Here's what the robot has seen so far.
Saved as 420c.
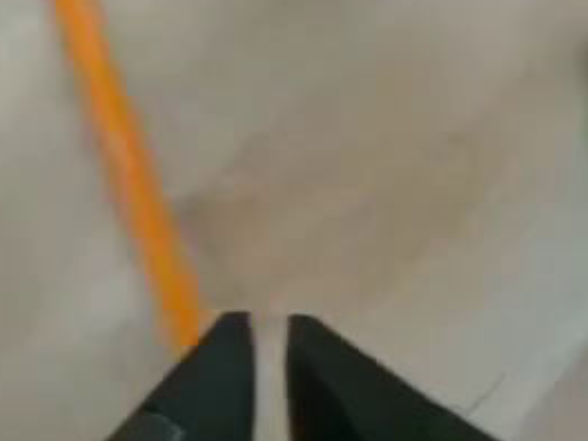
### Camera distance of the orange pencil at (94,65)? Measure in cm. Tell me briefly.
About 15.0 cm.

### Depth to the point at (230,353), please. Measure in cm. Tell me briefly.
Close to 9.0 cm.

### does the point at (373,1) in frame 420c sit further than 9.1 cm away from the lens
yes

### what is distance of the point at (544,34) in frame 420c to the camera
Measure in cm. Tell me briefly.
Looks like 20.5 cm.

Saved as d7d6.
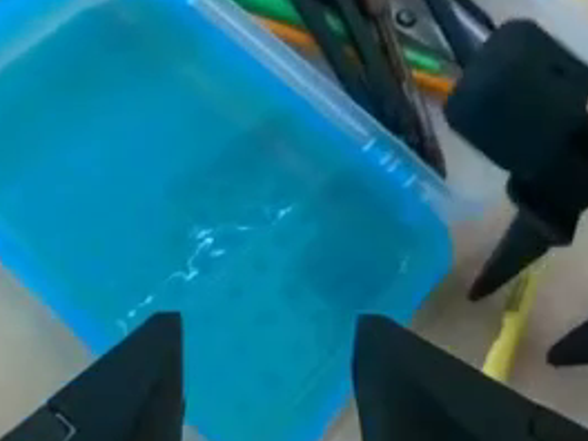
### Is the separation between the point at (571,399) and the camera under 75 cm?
yes

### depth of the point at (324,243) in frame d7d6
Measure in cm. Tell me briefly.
About 33.5 cm.

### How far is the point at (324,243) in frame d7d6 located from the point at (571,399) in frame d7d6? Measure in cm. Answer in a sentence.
I get 13.6 cm.

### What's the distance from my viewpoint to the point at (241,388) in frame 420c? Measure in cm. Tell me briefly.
Approximately 8.0 cm.

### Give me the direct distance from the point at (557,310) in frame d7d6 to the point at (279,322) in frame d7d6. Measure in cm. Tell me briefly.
Approximately 14.3 cm.

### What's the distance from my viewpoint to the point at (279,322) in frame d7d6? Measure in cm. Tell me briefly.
31.7 cm from the camera.

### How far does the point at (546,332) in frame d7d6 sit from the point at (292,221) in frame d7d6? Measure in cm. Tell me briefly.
About 13.4 cm apart.

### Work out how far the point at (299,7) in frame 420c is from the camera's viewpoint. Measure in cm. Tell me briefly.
About 17.4 cm from the camera.

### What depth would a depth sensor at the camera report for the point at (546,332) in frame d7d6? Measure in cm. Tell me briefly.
Depth: 36.1 cm.

